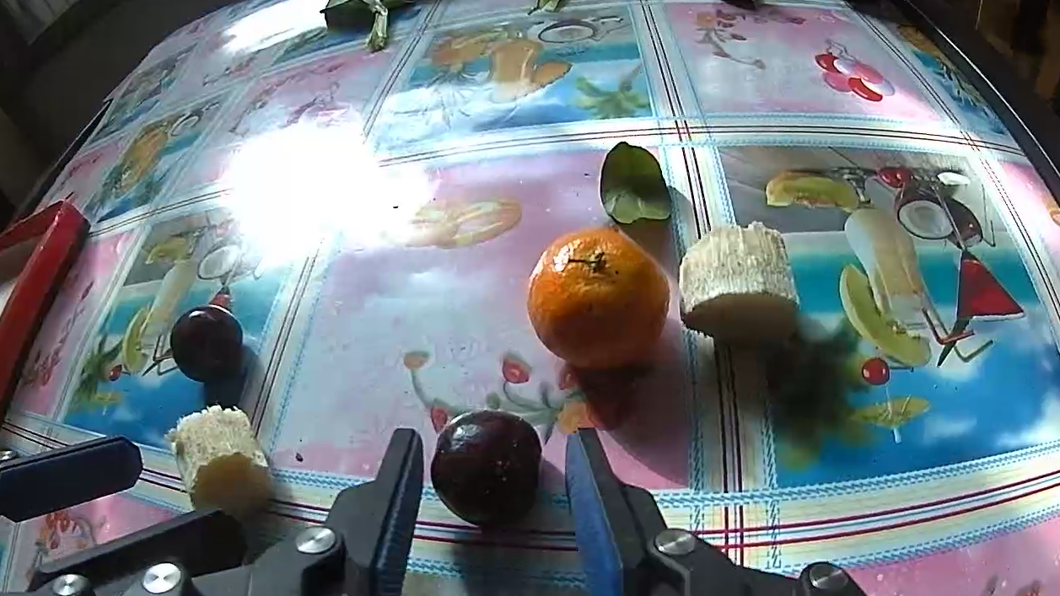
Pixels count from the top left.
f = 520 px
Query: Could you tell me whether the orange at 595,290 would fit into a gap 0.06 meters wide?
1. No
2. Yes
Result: 2. Yes
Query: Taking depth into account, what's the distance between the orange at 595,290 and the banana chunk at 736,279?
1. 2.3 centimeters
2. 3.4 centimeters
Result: 2. 3.4 centimeters
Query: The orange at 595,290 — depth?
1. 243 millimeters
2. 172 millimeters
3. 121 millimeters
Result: 3. 121 millimeters
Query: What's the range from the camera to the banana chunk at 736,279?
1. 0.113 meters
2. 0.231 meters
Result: 1. 0.113 meters
